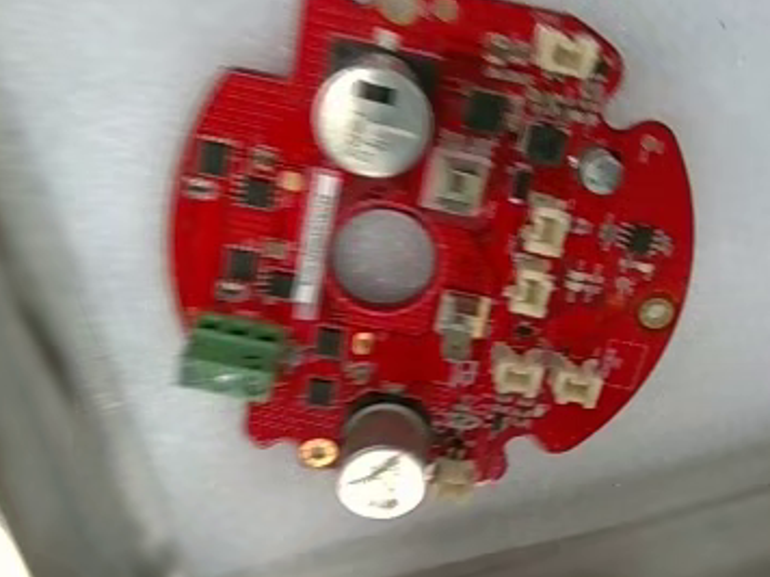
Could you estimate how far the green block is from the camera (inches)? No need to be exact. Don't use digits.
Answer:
Six inches.
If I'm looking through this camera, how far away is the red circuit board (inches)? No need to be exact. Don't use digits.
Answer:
Six inches.
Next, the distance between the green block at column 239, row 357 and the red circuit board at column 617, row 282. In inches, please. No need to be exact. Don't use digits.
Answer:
Three inches.
